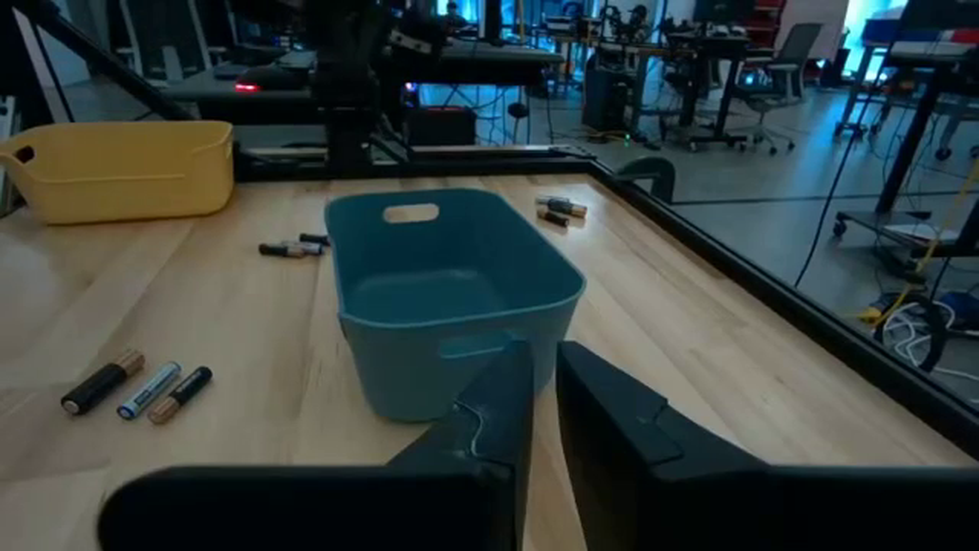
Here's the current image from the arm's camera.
Laying a cloth over one half of the frame, left or right, which half leaves the copper-topped battery at (97,387) covered?
=> left
Which way should the camera pan to bring the slim blue battery at (169,372) to the middle of the frame: right or left?
=> left
